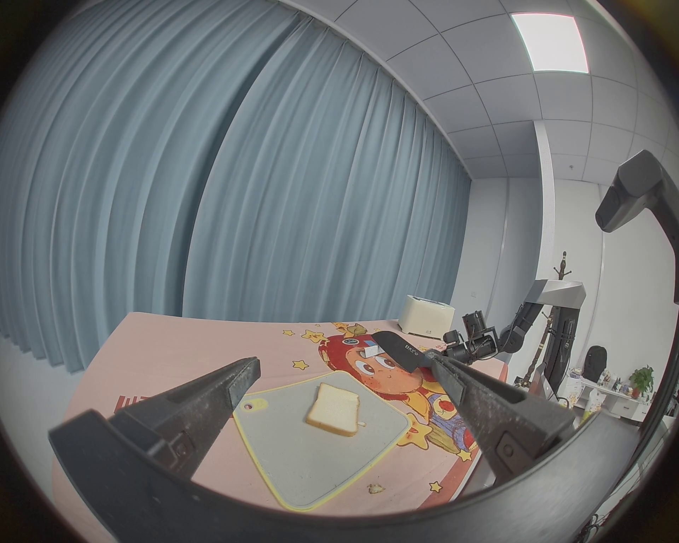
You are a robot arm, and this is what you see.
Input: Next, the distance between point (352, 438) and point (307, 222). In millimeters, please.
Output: The distance is about 1040 mm.
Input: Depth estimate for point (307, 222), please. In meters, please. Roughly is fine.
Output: The camera is 1.08 m from point (307, 222).
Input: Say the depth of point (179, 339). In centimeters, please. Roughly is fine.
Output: 33 cm or so.
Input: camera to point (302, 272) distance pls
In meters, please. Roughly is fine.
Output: 1.12 m.
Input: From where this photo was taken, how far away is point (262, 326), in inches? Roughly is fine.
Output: 21 in, roughly.
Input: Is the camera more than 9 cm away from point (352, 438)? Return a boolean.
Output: True
